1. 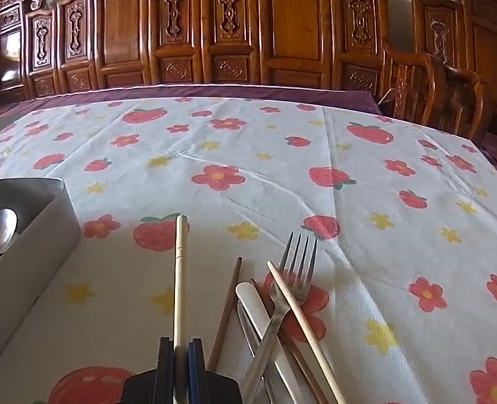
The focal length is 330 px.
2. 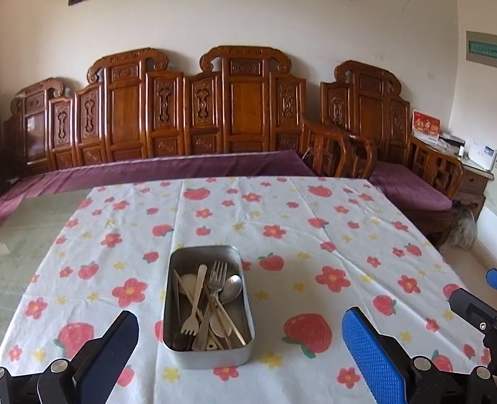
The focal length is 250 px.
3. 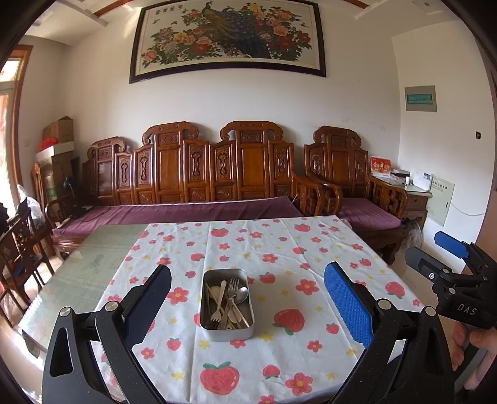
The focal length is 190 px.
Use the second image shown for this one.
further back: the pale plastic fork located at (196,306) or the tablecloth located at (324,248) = The tablecloth.
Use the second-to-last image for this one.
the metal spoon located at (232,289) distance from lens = 15.8 inches.
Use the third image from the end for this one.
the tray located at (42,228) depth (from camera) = 8.5 inches.
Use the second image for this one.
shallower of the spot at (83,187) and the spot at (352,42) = The spot at (83,187).
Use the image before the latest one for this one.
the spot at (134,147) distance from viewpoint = 54.6 inches.
